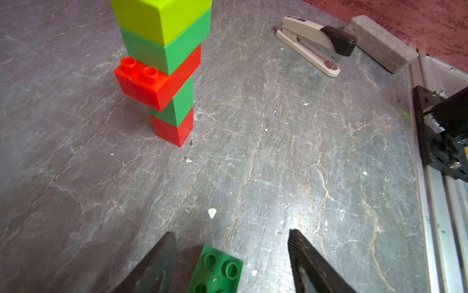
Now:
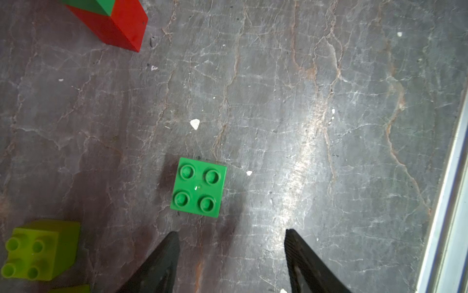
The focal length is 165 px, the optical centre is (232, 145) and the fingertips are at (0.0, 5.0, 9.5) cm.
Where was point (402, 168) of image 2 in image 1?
[393, 292]
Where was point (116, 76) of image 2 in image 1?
[157, 160]
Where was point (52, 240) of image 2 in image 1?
out of view
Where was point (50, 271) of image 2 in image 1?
out of view
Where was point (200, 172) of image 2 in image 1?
[221, 262]
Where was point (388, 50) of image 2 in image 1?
[359, 183]
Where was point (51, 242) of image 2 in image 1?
out of view
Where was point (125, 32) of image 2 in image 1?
[179, 134]
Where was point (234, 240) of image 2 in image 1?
out of view
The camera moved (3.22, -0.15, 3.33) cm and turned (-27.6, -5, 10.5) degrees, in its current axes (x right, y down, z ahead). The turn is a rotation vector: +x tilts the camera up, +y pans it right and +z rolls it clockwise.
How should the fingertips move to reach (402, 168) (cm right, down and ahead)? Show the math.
Same point in image 1: (393, 292)
Lens distortion: small
With the camera's turn undone = (393, 292) rotated by (27.6, 5, -10.5) degrees = (398, 167)
Shift in x = 398 - 402 = -4 px, too small to triangulate
Depth by eye ≈ 15.4 cm
Right of the camera = (x - centre x) * depth / focal length = (402 - 232) * 15.4 / 165 = 15.9 cm
Down from the camera = (y - centre y) * depth / focal length = (168 - 145) * 15.4 / 165 = 2.1 cm
From the fingertips = (right, down, depth) - fingertips = (15.9, 2.1, 15.4) - (0.0, 5.0, 9.5) = (15.9, -2.9, 5.9) cm
Between the fingers? no
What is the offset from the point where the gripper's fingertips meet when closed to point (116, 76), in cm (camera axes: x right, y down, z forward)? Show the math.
Same point in image 1: (157, 160)
Lens distortion: small
With the camera's turn undone = (157, 160) rotated by (27.6, 5, -10.5) degrees = (167, 91)
Shift in x = 167 - 116 = 51 px
Pixels from centre = 167 - 232 = -65 px
Depth = (focal length * move right - pixels from centre * move ahead) / shift = (165 * 3.22 - (-65) * 3.33) / 51 = (531.3 - (-216.45)) / 51 = 747.75 / 51 = 14.7 cm
Right of the camera ≈ -10.4 cm
Down from the camera ≈ -5.7 cm
From the fingertips = (right, down, depth) - fingertips = (-10.4, -5.7, 14.7) - (0.0, 5.0, 9.5) = (-10.4, -10.7, 5.2) cm
Between the fingers? no
